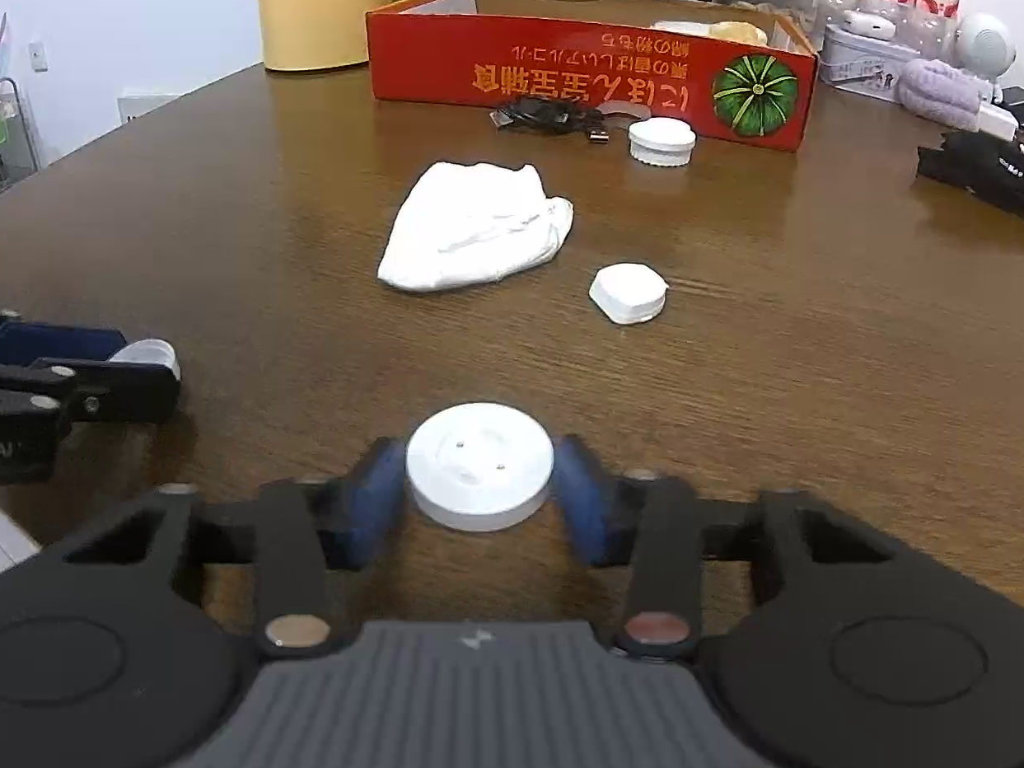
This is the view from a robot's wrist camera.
**Is the white crumpled cloth at (474, 237) found to the left or right of the small white case at (629, 293) in this wrist-cam image?**
Left.

**Depth check: is the white lid closer to or farther from the camera than the white round disc is? Answer closer or farther.**
Farther.

**Which way across the photo must the white round disc be dragged so that it reaches the white lid? Answer right or left.**
Right.

**Would the small white case at (629, 293) be narrow enough for fingers opened to 0.7 inches?**
Nope.

**Would a robot that picked up the white round disc and carried it to the small white case at (629, 293) need to move it farther from the camera or closer to the camera?**
Farther.

**What should the robot do to move the white lid at (661, 142) to where the red cardboard box at (589, 79) is? Give the distances along the camera's left/right, up/down and forward/back. [inches]**
Left: 1.2 inches, up: 2.3 inches, forward: 2.3 inches.

**The white crumpled cloth at (474, 237) doesn't move, so does the red cardboard box at (589, 79) have to travel farther from the camera or closer to the camera to get to it?**
Closer.

**vertically in the picture, does the white lid go down or up to reach the white round disc?**
Down.

